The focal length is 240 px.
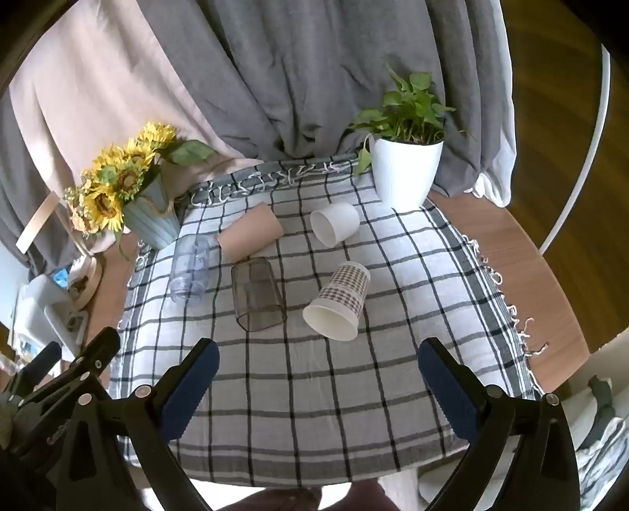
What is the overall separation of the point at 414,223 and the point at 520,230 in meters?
0.274

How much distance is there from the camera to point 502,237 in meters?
0.397

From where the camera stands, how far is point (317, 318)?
31.8 cm

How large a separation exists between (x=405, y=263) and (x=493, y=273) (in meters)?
0.166

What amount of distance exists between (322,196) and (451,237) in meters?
0.284

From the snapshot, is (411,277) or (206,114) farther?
(206,114)

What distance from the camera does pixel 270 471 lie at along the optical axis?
0.219 meters

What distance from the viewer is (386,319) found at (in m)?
0.331

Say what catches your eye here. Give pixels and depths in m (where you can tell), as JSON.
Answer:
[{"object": "smoky-grey see-through plastic cup", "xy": [256, 295]}, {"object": "clear bluish plastic jar-shaped cup", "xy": [191, 269]}, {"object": "pale pink plastic cup", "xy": [252, 232], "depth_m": 0.403}, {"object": "plain white paper cup", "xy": [334, 224], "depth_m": 0.379}, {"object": "green leafy plant", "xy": [405, 173], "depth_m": 0.386}, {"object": "round brown wooden table", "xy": [511, 252], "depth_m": 0.372}]

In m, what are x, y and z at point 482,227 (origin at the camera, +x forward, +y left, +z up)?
(0.420, -0.348, 0.088)

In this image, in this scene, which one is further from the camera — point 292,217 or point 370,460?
point 292,217

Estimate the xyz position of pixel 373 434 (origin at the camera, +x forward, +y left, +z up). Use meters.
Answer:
(0.238, -0.067, -0.201)

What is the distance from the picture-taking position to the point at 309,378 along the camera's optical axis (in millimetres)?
294

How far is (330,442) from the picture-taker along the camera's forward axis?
0.240 metres

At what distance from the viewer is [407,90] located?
326 mm

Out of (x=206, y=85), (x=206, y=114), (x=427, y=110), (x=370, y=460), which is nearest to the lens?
(x=370, y=460)

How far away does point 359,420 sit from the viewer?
252 mm

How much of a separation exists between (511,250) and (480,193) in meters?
0.168
